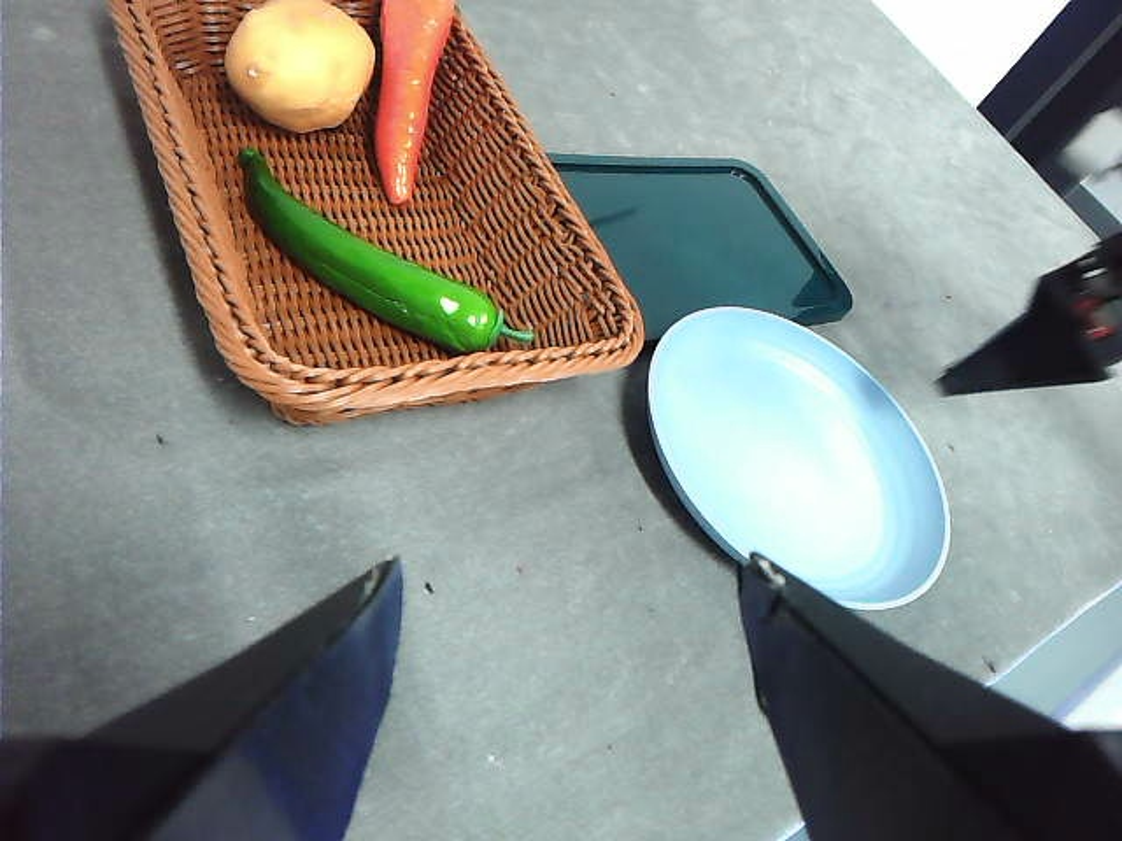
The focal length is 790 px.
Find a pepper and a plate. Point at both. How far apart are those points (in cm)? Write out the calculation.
Pepper: pixel (449, 314), depth ≈ 36.8 cm
Plate: pixel (789, 451), depth ≈ 47.7 cm
Difference across the image ≈ 19.8 cm
Depth difference = 47.7 - 36.8 = 10.9 cm
Distance = √(difference across the image² + depth difference²) = √(19.8² + 10.9²) = 22.6 cm
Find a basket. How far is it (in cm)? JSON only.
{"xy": [493, 219], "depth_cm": 44.0}
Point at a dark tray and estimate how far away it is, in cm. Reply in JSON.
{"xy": [698, 232], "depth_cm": 56.4}
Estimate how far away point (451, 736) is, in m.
0.300
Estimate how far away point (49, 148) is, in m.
0.375
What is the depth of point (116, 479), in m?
0.302
